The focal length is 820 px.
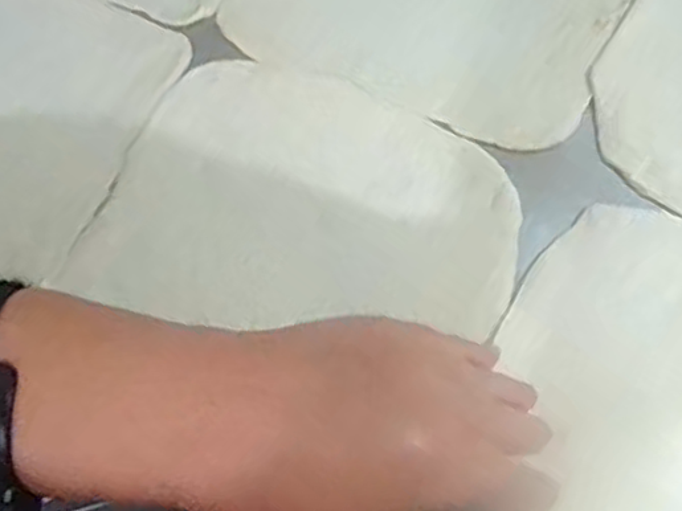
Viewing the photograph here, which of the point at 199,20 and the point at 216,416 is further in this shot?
the point at 199,20

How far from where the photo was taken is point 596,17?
424 mm

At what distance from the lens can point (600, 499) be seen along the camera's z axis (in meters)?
0.32

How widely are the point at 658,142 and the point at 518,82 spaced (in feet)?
0.25

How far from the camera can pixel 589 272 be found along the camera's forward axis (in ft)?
1.21

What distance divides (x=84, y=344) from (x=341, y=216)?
157 mm

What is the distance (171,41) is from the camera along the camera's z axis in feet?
1.46

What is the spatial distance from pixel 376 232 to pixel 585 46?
150 mm

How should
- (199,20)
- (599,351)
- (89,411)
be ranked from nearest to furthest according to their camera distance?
1. (89,411)
2. (599,351)
3. (199,20)

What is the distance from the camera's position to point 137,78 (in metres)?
0.44

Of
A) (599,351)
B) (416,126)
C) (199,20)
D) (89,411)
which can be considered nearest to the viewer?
(89,411)

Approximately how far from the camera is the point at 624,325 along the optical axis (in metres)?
0.36

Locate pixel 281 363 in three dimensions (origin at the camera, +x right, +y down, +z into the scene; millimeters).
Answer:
(-18, 35, 266)

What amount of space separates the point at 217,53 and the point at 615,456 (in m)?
0.28

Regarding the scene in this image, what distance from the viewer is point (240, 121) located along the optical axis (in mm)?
409

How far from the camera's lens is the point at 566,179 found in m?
0.39

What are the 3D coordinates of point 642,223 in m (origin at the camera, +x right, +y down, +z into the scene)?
(0.141, -0.015, 0.374)

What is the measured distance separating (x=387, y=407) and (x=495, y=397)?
0.218ft

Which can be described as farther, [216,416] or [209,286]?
[209,286]

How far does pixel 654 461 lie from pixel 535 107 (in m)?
0.18

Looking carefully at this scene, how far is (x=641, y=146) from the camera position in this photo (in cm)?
38.9

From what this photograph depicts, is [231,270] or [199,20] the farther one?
[199,20]

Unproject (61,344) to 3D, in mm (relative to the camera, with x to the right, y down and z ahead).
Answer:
(-86, 28, 260)
